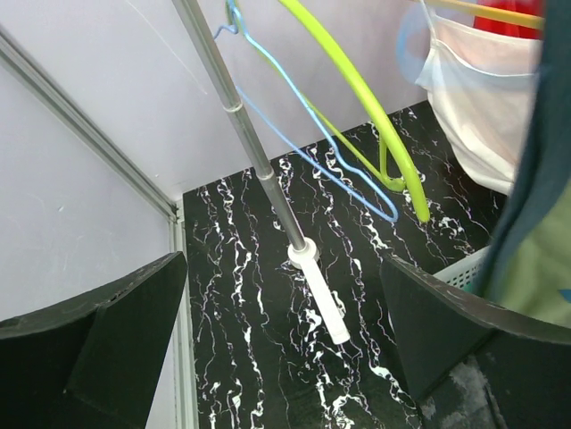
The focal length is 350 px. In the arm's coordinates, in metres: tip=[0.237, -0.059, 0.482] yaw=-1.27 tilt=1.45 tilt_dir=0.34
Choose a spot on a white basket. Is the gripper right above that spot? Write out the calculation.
White basket: pixel (460, 273)
Spot straight below the gripper: (371, 394)
Gap right in the image ≈ 0.150 m
Gap up in the image ≈ 0.141 m
Image right, in the arm's axes = (cos(yaw), sin(yaw)) = (cos(-1.27), sin(-1.27)) = (0.296, -0.955)
Image up, in the arm's axes = (-sin(yaw), cos(yaw)) = (0.955, 0.296)
Move = gap right * image right + gap up * image up = 0.150 * (0.296, -0.955) + 0.141 * (0.955, 0.296) = (0.179, -0.102) m
Target = tip + move = (0.237, -0.059) + (0.179, -0.102) = (0.416, -0.161) m
Distance to move = sqrt(0.179^2 + (-0.102)^2) = 0.206 m
Lined up (within 0.02 m)? 0.206 >= 0.02, so no
